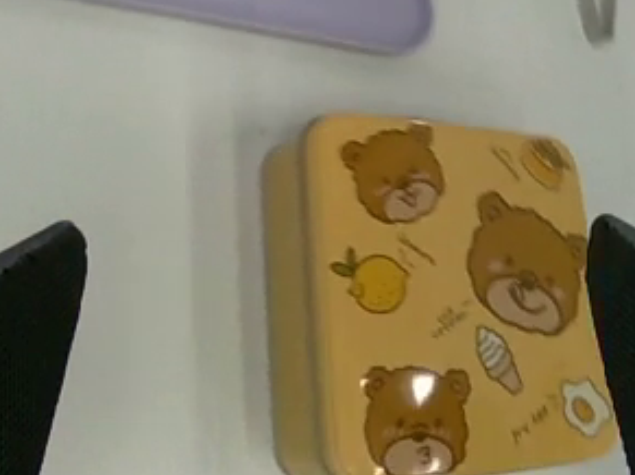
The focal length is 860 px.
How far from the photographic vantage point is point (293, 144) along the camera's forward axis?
1.438ft

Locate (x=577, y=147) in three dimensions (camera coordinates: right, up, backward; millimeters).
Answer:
(183, 64, -595)

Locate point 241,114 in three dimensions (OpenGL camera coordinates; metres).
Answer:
(-0.042, 0.069, -0.473)

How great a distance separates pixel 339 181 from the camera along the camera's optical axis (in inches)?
16.51

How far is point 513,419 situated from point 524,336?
0.04m

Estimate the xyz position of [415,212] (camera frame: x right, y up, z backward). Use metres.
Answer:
(0.050, 0.013, -0.438)

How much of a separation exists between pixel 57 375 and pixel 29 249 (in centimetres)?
2.2

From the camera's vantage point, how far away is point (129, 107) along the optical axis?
443 mm

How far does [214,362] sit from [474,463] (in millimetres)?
136

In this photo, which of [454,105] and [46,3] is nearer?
[46,3]

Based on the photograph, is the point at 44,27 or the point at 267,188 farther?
the point at 267,188

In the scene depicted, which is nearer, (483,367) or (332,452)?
(332,452)

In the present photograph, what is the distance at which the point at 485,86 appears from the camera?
1.855ft

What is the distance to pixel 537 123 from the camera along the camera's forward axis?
582mm

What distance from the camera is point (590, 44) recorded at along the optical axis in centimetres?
62.5

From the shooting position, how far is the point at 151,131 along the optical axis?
17.55 inches

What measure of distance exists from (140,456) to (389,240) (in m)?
0.15

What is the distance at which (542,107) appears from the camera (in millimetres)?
586

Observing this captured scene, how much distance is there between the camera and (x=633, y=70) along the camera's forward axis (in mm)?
643

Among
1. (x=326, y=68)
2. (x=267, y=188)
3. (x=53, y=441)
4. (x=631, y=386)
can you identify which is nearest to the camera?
(x=631, y=386)

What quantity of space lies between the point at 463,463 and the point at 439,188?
0.445 feet

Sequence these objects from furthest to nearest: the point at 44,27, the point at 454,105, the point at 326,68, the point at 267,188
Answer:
the point at 454,105 → the point at 326,68 → the point at 267,188 → the point at 44,27

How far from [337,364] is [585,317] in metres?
0.16
